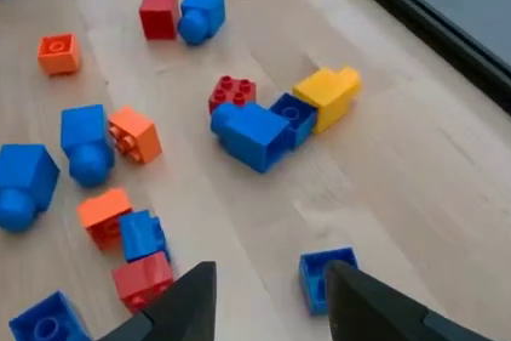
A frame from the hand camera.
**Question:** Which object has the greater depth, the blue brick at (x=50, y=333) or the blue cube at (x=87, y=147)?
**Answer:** The blue cube, I'd say.

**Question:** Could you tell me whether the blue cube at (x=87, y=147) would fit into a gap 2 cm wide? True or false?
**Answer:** False.

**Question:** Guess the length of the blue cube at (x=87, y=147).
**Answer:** Estimated 6.4 cm.

